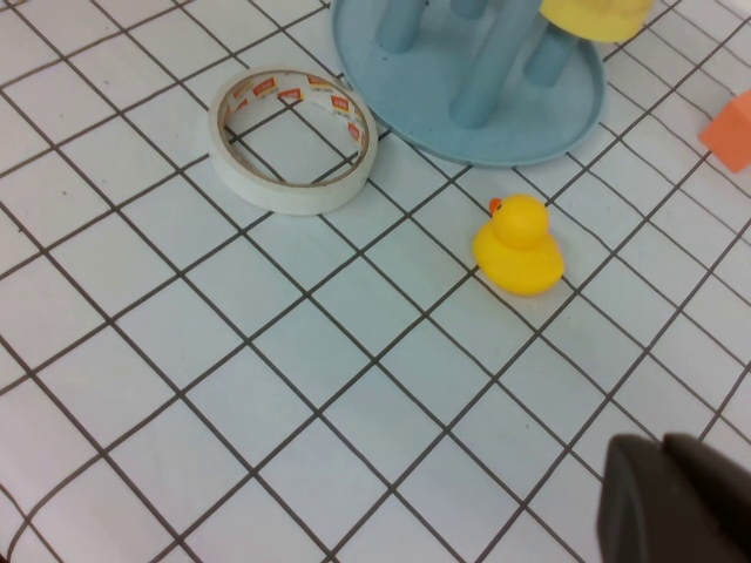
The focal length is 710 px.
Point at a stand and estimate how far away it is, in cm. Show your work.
Pixel: (515, 134)
Edges: (351, 83), (606, 83)
Span in pixels = 606 - 351 = 255 px
Actual span ≈ 16.8 cm
Depth = focal length · actual span / span in pixels = 710 · 16.8 / 255 = 46.8 cm
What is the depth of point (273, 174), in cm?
38.3
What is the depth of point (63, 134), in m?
0.36
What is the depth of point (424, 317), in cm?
36.1
